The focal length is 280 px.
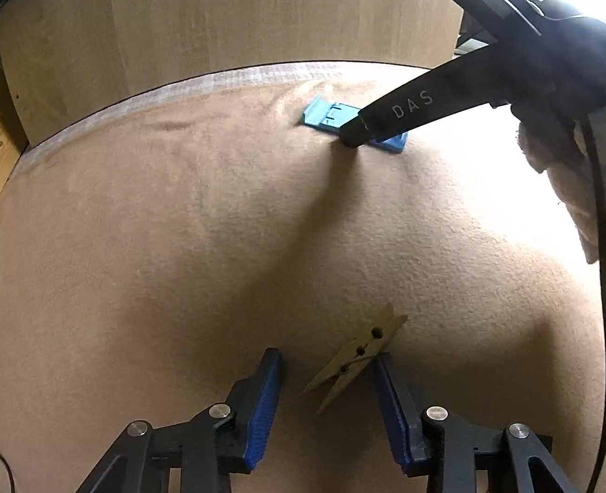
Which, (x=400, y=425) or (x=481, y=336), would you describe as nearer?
(x=400, y=425)

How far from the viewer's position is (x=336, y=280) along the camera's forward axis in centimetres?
14.3

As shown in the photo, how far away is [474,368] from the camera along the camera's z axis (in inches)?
4.67

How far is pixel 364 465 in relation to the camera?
9.8 centimetres

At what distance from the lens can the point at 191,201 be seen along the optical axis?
16.8 centimetres

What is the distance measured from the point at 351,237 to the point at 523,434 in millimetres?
125

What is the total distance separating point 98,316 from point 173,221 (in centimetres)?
7.3

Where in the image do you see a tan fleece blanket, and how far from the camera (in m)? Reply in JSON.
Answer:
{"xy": [188, 244], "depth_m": 0.153}

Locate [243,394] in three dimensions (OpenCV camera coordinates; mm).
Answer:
(-21, 49, 85)

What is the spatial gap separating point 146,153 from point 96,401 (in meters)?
0.18

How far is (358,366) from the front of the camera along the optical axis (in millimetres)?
116

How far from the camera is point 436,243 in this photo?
154mm

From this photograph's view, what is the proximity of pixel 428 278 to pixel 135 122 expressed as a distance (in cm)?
27.6

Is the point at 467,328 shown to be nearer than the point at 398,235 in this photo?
Yes

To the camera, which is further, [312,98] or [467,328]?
[312,98]

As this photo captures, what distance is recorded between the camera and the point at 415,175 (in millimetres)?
180

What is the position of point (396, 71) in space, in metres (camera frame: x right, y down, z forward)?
(0.100, -0.203, 0.269)

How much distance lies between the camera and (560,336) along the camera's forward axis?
12.3 centimetres
